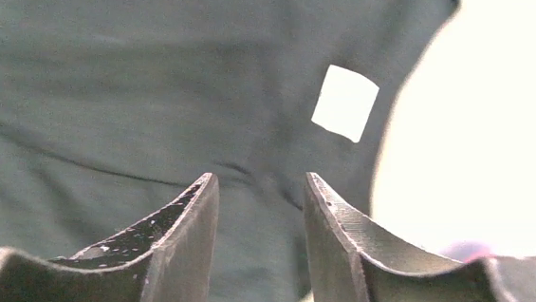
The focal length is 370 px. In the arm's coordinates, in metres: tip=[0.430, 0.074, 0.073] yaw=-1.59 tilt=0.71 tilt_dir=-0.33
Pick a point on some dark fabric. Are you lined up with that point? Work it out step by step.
Dark fabric: pixel (154, 40)
Going straight down, the gripper lands at: (236, 148)
Error right in the picture ≈ -0.039 m
Error up in the picture ≈ 0.055 m
Picture right, in the arm's axes = (cos(yaw), sin(yaw)) = (cos(-1.59), sin(-1.59)) = (-0.019, -1.000)
Picture up, in the arm's axes = (-sin(yaw), cos(yaw)) = (1.000, -0.019)
Move = error right · picture right + error up · picture up = -0.039 · (-0.019, -1.000) + 0.055 · (1.000, -0.019) = (0.056, 0.038) m
New position = tip + move = (0.430, 0.074) + (0.056, 0.038) = (0.486, 0.112) m
Length of the move = √(0.056² + 0.038²) = 0.068 m
Lined up (within 0.02 m)? 0.068 ≥ 0.02, so no
